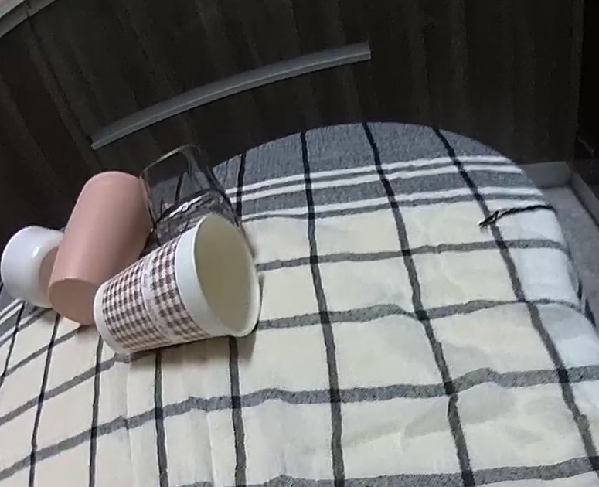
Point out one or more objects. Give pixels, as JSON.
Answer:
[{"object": "dark glass", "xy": [182, 192]}]

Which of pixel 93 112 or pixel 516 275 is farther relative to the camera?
pixel 93 112

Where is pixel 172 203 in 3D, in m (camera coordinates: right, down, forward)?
(-0.086, -0.030, 0.315)

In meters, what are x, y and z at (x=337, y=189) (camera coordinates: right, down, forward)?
(0.029, -0.043, 0.377)

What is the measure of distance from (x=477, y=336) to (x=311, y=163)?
0.237 m

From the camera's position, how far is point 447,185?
341 mm

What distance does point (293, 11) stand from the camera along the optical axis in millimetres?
802

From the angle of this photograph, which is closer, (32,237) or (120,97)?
(32,237)

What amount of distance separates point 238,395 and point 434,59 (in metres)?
0.790

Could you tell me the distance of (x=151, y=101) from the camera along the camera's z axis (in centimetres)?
90.5

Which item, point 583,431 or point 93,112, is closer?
point 583,431

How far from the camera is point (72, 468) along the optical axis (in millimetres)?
257

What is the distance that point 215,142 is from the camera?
3.179 feet

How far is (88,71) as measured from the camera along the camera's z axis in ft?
2.785

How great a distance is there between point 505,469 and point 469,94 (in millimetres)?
854

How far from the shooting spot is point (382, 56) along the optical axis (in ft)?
2.795

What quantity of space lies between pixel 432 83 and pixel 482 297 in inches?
28.85

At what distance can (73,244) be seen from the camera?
1.095 ft
